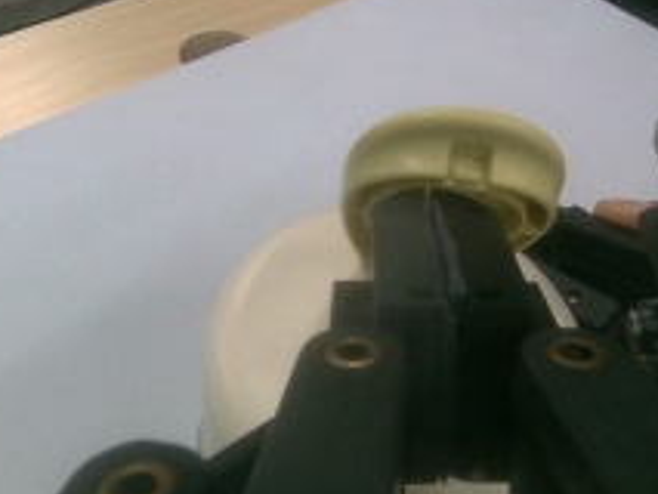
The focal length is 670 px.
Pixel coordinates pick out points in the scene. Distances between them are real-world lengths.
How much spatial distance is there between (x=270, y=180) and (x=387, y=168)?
0.222 m

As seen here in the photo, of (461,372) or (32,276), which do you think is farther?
(32,276)

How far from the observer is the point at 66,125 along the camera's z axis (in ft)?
1.049

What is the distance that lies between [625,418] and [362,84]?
1.066ft

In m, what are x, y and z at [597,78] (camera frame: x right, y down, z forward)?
(0.167, -0.104, 0.402)

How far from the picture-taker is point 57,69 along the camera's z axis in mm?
377

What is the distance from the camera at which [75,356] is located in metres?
0.247

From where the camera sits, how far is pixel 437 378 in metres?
0.078

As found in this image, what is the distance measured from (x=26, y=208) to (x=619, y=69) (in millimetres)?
349

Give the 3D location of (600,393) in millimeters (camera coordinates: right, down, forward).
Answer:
(26, 14, 65)

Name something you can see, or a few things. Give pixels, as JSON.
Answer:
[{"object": "pale yellow round cap", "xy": [455, 159]}]

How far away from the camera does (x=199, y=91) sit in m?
0.348

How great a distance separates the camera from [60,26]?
1.319 ft

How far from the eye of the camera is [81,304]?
0.857ft

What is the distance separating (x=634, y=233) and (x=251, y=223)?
16.8 cm

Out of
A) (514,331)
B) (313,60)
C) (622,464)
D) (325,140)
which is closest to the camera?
(622,464)

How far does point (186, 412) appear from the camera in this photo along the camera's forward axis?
240 millimetres

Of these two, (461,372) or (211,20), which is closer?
(461,372)
